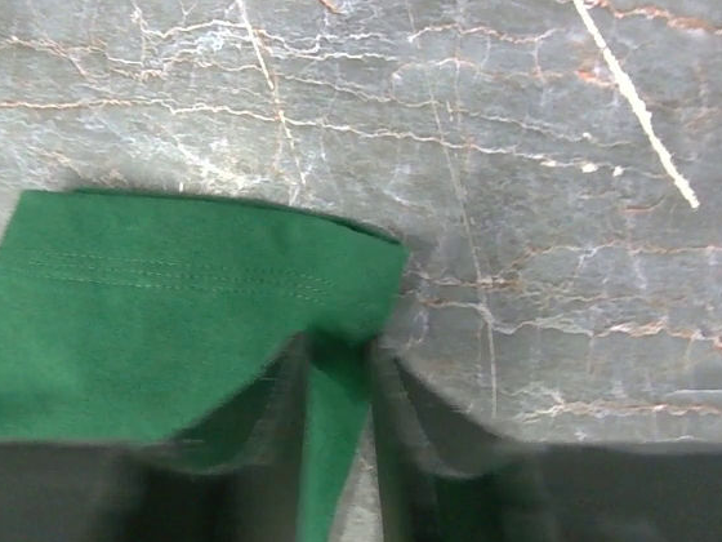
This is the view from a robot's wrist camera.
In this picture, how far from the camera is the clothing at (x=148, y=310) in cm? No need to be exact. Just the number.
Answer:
15
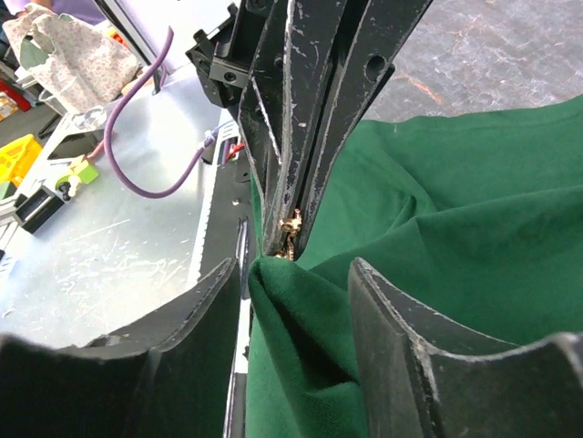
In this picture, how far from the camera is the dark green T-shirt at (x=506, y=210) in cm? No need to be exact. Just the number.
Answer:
30
